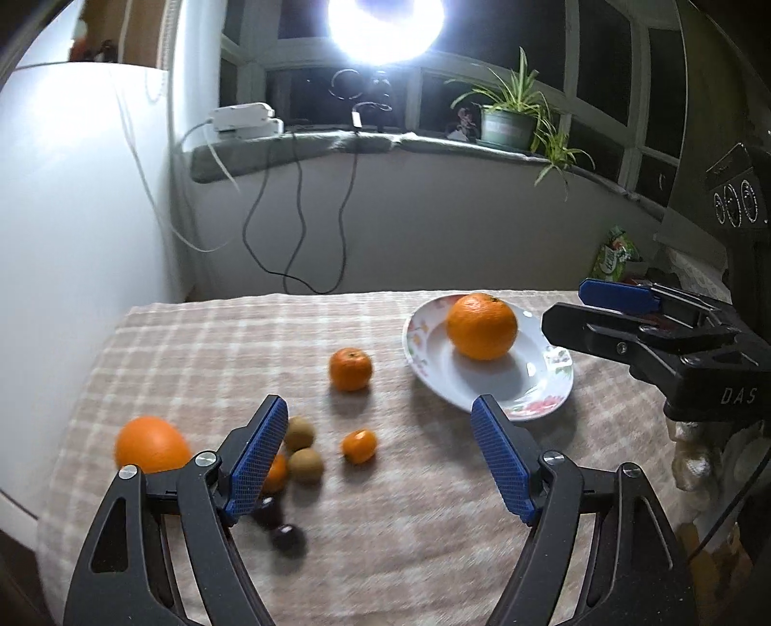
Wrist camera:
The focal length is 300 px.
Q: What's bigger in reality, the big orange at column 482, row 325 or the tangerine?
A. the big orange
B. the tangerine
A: A
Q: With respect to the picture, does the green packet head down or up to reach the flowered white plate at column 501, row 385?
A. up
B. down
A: B
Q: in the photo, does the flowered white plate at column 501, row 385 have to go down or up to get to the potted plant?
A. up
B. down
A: A
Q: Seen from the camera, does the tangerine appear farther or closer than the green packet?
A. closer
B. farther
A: A
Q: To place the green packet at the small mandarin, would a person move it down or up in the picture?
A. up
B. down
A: B
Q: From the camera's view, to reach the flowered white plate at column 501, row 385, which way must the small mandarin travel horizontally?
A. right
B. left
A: A
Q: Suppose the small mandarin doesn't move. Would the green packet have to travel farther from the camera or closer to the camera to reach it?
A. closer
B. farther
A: A
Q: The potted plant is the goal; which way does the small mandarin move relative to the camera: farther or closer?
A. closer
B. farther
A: B
